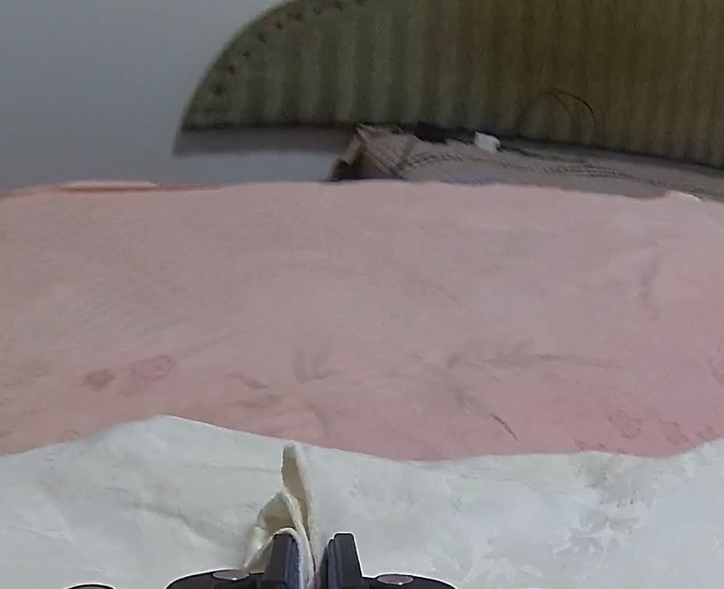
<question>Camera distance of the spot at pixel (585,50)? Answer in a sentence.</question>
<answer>In camera coordinates, the spot at pixel (585,50) has a depth of 4.4 ft.</answer>
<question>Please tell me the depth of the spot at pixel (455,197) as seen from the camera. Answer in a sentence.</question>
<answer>The camera sees the spot at pixel (455,197) at a depth of 1.9 ft.</answer>
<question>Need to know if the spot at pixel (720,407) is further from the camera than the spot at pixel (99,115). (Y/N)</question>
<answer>N</answer>
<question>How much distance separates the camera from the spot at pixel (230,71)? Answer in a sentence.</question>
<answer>The range from the camera to the spot at pixel (230,71) is 4.0 ft.</answer>
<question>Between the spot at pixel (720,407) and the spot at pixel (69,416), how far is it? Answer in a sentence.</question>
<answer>The spot at pixel (69,416) and the spot at pixel (720,407) are 1.0 ft apart.</answer>
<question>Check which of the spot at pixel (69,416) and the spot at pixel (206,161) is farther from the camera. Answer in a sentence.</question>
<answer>From the camera's viewpoint, the farther of the spot at pixel (69,416) and the spot at pixel (206,161) is the spot at pixel (206,161).</answer>
